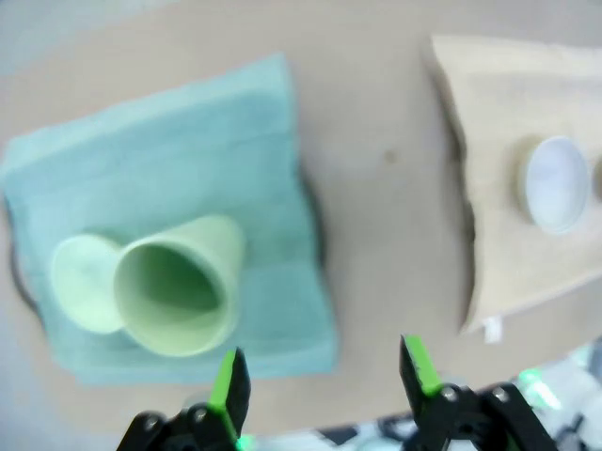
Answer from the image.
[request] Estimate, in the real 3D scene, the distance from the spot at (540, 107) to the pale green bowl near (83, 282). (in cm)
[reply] about 57.3 centimeters
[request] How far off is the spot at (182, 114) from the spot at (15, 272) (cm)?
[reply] about 30.3 centimeters
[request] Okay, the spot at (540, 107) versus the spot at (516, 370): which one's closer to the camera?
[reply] the spot at (540, 107)
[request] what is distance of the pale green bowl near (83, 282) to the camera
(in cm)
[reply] about 33.4 centimeters
